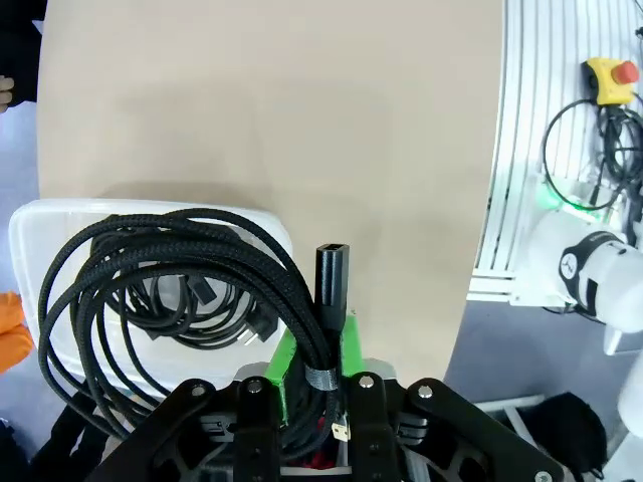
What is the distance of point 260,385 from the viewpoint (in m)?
0.108

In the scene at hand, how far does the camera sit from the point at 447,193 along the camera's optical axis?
0.401 m

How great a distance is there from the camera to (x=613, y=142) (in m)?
0.471

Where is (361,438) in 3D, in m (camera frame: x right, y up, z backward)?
(0.011, -0.049, -0.085)

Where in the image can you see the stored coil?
[196, 302]

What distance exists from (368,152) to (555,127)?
37.7 centimetres

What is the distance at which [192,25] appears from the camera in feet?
1.118

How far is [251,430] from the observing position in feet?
0.293

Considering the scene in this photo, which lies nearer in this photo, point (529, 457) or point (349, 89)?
point (529, 457)

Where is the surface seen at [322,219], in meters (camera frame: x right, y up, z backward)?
(0.002, 0.034, -0.414)

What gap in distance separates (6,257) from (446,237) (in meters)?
2.085

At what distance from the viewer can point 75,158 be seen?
390 mm

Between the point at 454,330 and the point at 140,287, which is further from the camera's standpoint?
the point at 454,330

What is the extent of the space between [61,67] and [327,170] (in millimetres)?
382

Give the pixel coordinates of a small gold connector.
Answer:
(342,431)

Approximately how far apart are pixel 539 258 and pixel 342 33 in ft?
1.528

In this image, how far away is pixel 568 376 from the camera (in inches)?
56.27

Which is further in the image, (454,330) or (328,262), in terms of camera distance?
(454,330)

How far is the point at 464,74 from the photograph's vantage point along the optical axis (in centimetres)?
35.5
